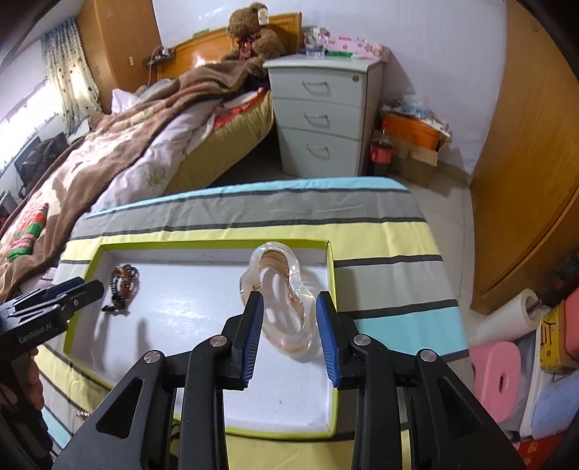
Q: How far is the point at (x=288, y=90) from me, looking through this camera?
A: 0.719 m
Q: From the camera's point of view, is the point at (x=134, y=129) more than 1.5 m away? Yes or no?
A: no
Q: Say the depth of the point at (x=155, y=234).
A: 0.249 m
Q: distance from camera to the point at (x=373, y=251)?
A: 0.208 m
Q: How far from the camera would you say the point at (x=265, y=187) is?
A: 0.277 m
